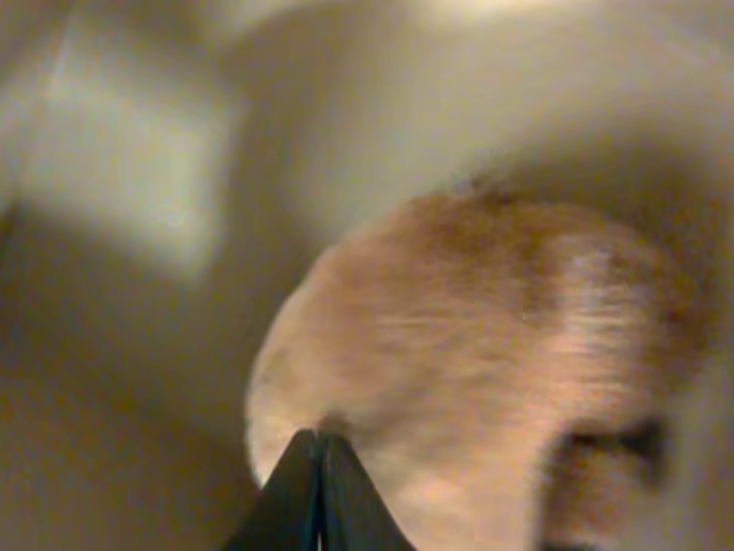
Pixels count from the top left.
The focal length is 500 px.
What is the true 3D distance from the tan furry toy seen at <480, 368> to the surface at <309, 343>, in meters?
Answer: It comes to 0.039m.
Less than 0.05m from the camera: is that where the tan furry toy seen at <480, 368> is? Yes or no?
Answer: No.
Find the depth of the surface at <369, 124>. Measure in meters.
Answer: 0.149m or so.
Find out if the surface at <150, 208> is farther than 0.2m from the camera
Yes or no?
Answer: No.
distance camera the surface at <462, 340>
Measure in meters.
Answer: Around 0.114m.
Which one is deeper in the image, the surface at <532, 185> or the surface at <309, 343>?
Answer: The more distant is the surface at <532, 185>.
